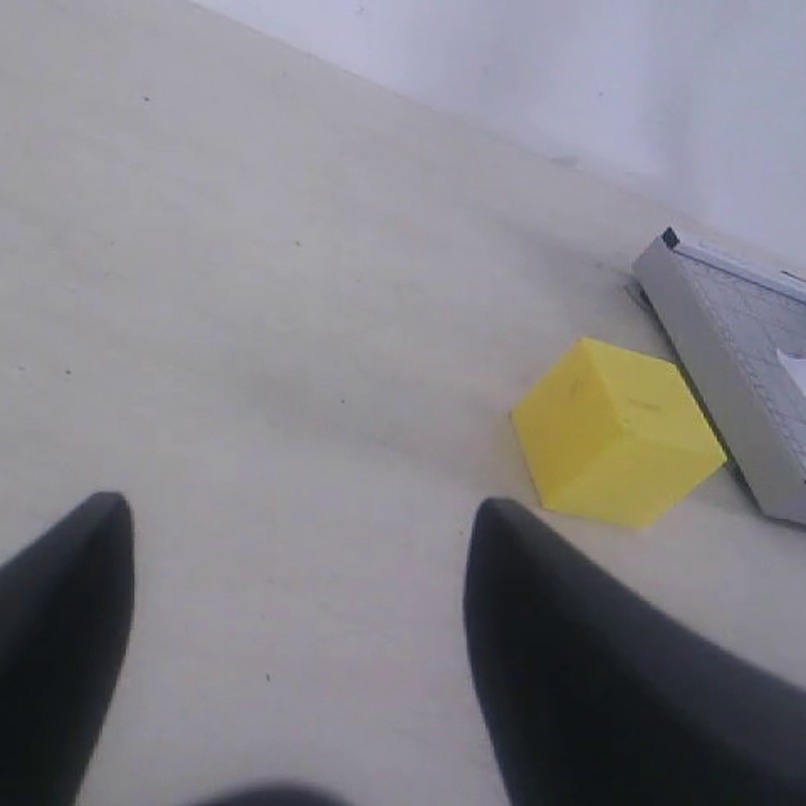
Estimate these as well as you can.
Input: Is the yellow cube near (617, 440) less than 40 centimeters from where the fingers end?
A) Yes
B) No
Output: A
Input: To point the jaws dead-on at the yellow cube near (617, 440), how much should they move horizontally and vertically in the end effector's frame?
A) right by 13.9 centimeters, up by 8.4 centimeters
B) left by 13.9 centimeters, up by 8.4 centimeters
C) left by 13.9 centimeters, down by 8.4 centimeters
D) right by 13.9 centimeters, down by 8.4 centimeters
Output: D
